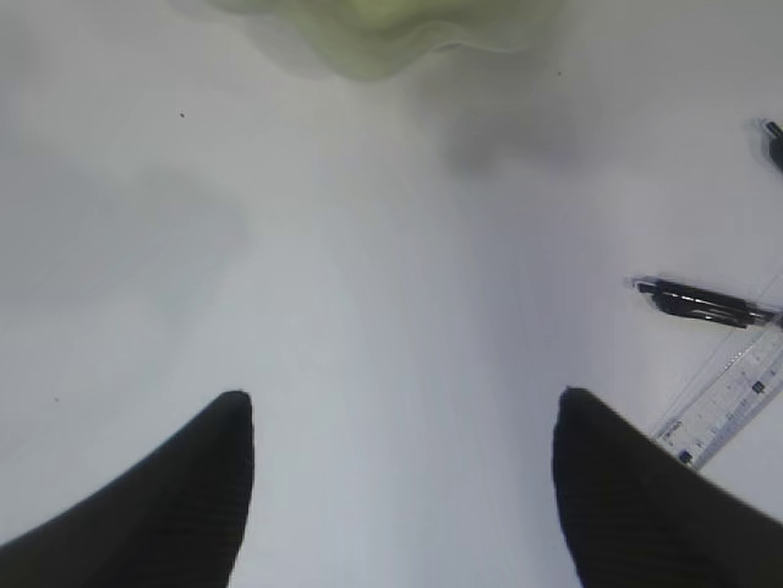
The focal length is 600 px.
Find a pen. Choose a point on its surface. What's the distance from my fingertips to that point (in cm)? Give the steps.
Where the fingertips would meet: at (403, 433), depth ≈ 12.0 cm
Pen: at (675, 299), depth ≈ 30.3 cm
Forward = object depth − fingertip depth = 30.3 − 12.0 = 18.3 cm
Right of the fingertips ≈ 14.0 cm
Down from the fingertips ≈ -1.9 cm
Total distance = √(forward² + right² + down²) = √(18.3² + 14.0² + (-1.9)²) = 23.1 cm
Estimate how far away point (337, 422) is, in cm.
30.9
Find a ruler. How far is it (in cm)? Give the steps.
Position in the image: (735, 397)
Edges: (717, 378), (754, 416)
Apparent size = √((754 − 717)² + (416 − 378)²) = 53 px
Physical size ≈ 2.7 cm
Distance from the camera = focal length × physical size / apparent size = 600 × 2.7 / 53 = 30.6 cm
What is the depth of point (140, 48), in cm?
31.0
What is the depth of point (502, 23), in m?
0.267
